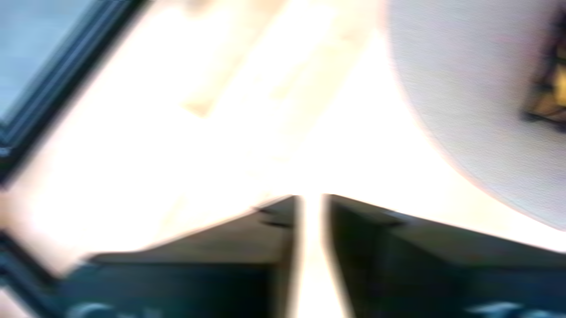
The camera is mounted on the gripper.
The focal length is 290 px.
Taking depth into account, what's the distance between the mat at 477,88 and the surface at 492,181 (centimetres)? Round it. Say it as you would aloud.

eight centimetres

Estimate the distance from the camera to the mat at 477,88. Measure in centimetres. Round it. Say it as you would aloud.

twenty-four centimetres

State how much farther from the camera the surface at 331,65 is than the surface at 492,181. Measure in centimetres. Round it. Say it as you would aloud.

five centimetres

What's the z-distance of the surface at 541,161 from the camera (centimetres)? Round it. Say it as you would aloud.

twenty-two centimetres

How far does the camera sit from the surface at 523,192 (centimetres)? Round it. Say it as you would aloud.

twenty-one centimetres

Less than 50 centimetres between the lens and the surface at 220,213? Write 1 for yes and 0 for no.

1

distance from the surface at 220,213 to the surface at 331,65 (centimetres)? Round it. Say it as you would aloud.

seventeen centimetres

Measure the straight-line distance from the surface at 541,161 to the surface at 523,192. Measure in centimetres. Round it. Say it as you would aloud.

three centimetres

